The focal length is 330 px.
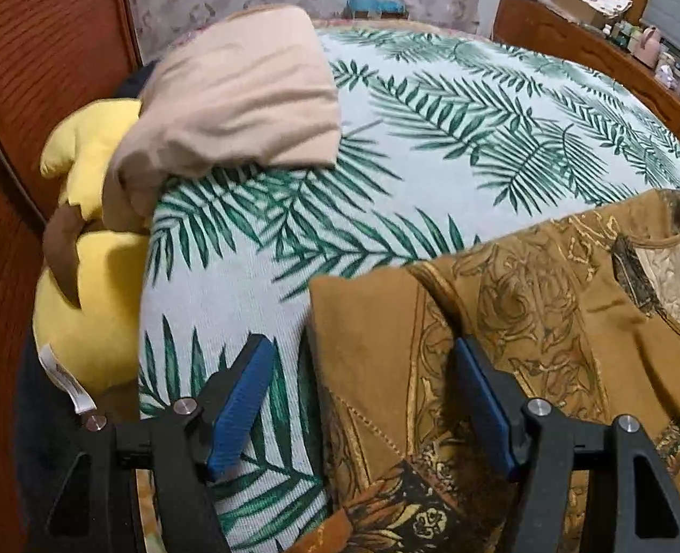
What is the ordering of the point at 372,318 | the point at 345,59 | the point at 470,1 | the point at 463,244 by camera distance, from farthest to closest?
the point at 470,1
the point at 345,59
the point at 463,244
the point at 372,318

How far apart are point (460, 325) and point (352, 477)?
0.063m

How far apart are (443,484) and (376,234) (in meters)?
0.110

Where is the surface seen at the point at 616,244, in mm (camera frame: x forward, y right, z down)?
(133, 148, -15)

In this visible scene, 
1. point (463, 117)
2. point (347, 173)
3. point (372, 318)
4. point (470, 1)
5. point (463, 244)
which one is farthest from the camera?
point (470, 1)

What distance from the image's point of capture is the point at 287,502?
0.318 feet

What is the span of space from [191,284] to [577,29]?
1920mm

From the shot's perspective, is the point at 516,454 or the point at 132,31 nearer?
the point at 516,454

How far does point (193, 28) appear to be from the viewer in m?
1.388

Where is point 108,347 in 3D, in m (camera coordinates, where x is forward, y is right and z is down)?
(0.222, -0.192, 0.060)

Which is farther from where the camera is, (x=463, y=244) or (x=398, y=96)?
(x=398, y=96)

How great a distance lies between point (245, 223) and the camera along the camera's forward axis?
0.157m

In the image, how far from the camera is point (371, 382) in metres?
0.100

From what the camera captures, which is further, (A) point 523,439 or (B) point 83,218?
(B) point 83,218

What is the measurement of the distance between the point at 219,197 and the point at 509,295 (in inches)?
5.71

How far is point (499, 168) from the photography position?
182 mm

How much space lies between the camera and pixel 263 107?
169mm

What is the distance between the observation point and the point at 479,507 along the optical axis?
77 millimetres

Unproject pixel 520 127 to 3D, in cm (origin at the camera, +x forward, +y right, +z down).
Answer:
(21.1, 13.9, -11.4)

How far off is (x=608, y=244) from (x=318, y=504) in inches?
7.17

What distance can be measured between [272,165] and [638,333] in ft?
0.684

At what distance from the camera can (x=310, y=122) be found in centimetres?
17.4

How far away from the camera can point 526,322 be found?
0.351ft
